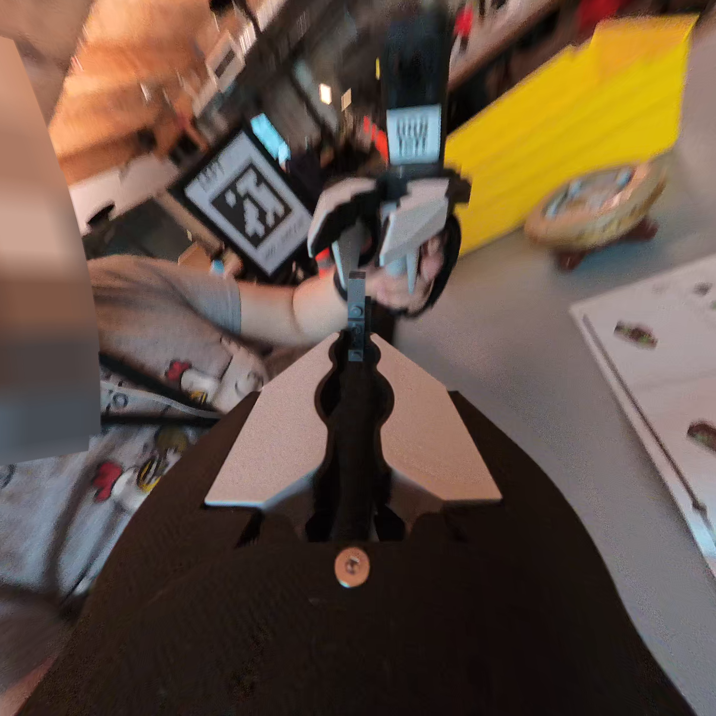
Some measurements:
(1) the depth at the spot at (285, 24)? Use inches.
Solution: 188
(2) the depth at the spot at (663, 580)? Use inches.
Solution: 6
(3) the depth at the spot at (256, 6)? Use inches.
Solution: 185
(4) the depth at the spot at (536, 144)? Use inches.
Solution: 13
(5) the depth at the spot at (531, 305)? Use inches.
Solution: 12
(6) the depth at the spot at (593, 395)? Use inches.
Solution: 8
